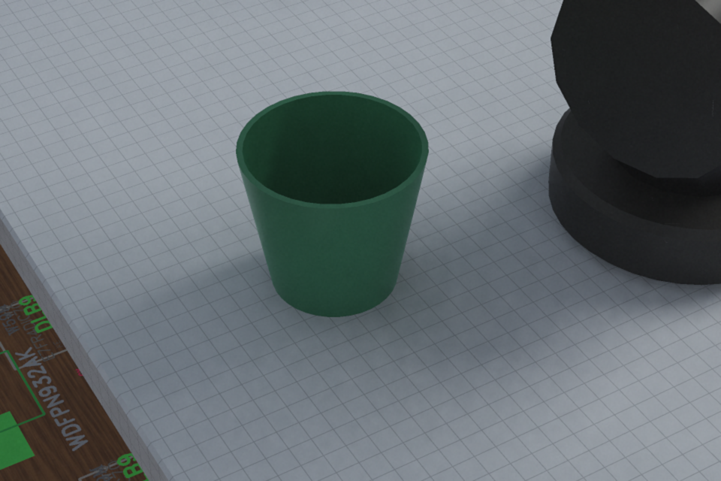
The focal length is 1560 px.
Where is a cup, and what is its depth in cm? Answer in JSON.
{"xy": [333, 169], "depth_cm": 76.2}
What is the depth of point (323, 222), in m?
0.69
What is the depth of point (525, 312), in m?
0.74
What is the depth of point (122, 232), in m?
0.79
